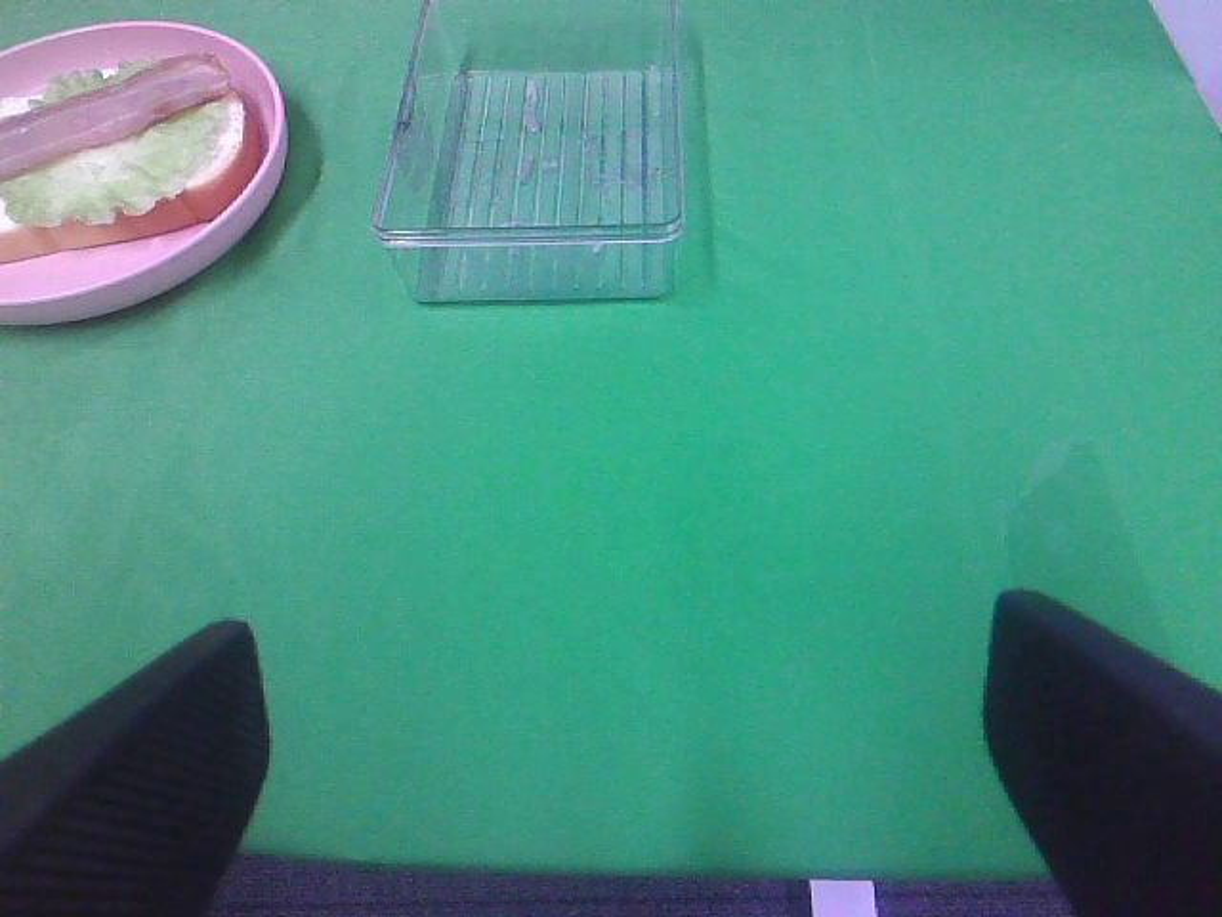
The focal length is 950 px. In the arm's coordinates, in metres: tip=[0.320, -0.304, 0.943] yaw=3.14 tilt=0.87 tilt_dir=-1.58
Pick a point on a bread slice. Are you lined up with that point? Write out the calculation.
Bread slice: at (226, 172)
Spot straight below the gripper: (592, 844)
Offset right in the image ≈ -0.175 m
Offset up in the image ≈ 0.300 m
Image right, in the arm's axes = (cos(yaw), sin(yaw)) = (cos(3.14), sin(3.14)) = (-1.000, 0.002)
Image up, in the arm's axes = (-sin(yaw), cos(yaw)) = (-0.002, -1.000)
Move = offset right * image right + offset up * image up = -0.175 * (-1.000, 0.002) + 0.300 * (-0.002, -1.000) = (0.174, -0.300) m
Goal = tip + move = (0.320, -0.304) + (0.174, -0.300) = (0.494, -0.604) m
Length of the move = sqrt(0.174^2 + (-0.300)^2) = 0.347 m
Lined up (within 0.02 m)? 0.347 >= 0.02, so no
